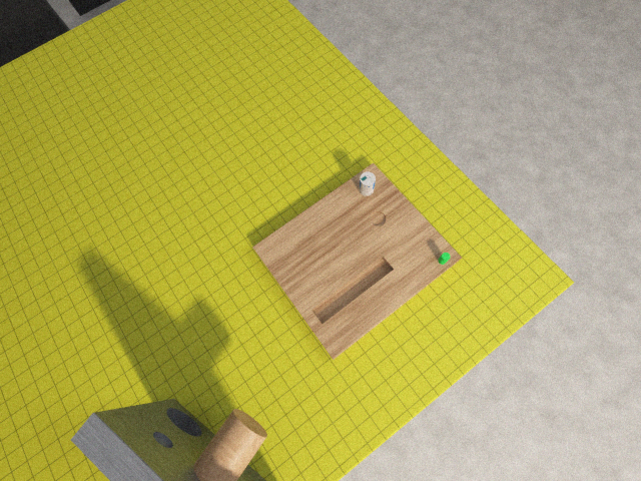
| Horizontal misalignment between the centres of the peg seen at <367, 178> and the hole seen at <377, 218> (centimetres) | 4.1 |
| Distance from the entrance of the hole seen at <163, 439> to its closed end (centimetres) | 0.4 |
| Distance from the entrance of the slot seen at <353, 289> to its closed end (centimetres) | 1.0 |
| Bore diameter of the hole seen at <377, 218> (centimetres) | 1.9 |
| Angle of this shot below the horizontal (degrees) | 70 |
